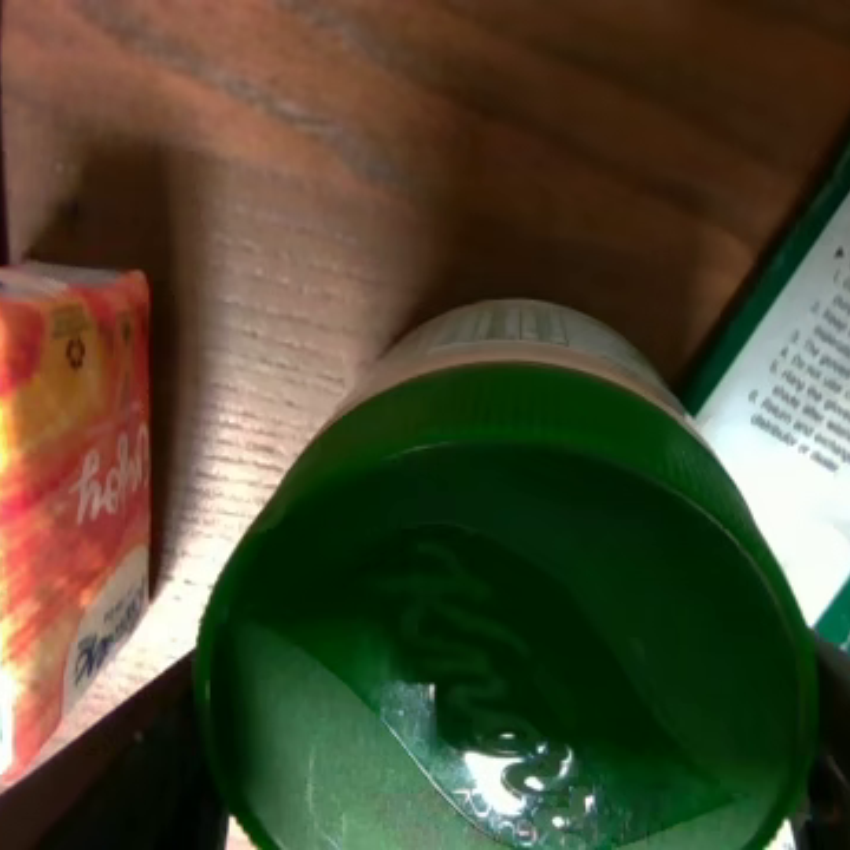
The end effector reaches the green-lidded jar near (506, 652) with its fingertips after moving 0.1 in right, 0.7 in up and 0.4 in back.
